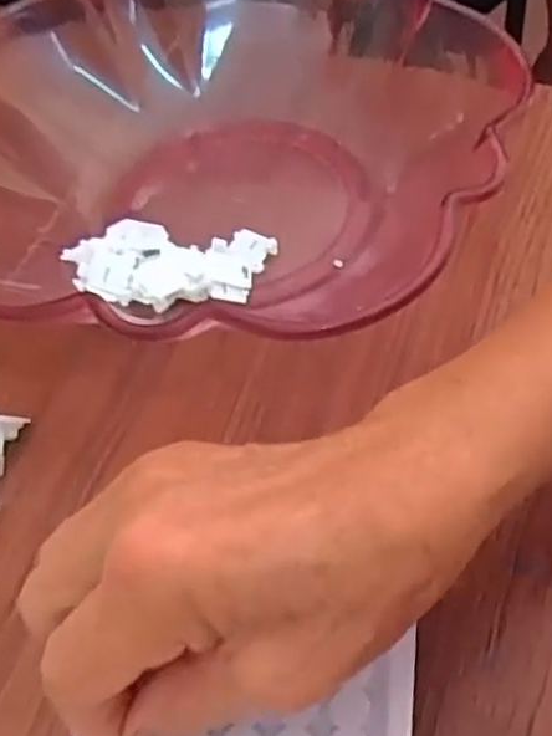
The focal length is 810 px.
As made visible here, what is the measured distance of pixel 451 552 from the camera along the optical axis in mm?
186

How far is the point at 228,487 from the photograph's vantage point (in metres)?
0.192

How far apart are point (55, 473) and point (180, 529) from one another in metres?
0.168

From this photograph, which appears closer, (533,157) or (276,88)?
(533,157)

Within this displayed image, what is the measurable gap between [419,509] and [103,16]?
13.48 inches

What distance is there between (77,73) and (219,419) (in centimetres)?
19.1

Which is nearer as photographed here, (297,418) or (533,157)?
(297,418)

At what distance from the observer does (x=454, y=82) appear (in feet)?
1.414

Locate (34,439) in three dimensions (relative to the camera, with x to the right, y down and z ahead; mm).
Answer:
(-95, 31, 339)

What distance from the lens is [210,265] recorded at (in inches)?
14.52

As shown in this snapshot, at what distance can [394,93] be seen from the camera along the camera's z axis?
0.444m

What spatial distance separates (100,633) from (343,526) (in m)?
0.059

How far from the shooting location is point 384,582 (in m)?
0.181

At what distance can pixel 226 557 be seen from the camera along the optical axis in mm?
174

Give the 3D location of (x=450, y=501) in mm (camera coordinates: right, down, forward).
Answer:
(42, 32, 187)

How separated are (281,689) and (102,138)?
31.0cm

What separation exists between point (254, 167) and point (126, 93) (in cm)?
7.3

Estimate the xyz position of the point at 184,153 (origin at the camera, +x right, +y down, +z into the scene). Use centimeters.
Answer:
(-4.3, -10.5, 43.2)

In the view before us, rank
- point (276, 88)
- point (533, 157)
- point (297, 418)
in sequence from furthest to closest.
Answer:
point (276, 88) → point (533, 157) → point (297, 418)

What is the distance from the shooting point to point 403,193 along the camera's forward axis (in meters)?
0.384

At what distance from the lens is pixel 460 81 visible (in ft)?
1.416

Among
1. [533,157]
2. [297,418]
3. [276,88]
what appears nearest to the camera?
[297,418]
